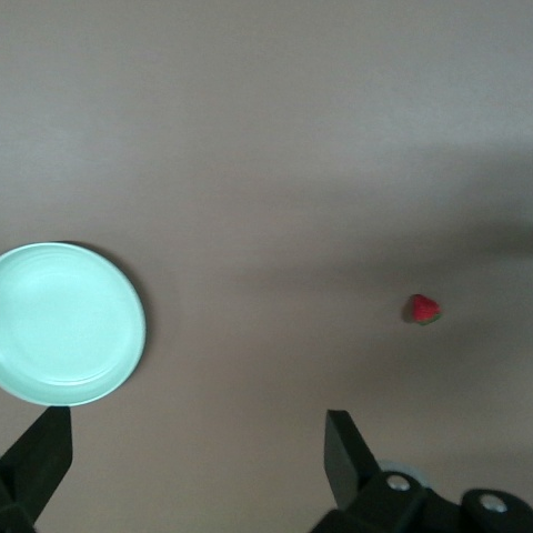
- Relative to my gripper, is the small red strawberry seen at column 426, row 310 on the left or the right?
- Right.
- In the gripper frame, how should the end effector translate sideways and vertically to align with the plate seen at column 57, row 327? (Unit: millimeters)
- Left by 191 mm and down by 34 mm.
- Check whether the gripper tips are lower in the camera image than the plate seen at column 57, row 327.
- Yes.
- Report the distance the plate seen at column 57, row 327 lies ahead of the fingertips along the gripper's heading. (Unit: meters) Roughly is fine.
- Around 0.34 m.
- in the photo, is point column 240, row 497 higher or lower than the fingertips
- Lower.
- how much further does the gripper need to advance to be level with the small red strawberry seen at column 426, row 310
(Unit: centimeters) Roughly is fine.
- Around 35 cm.
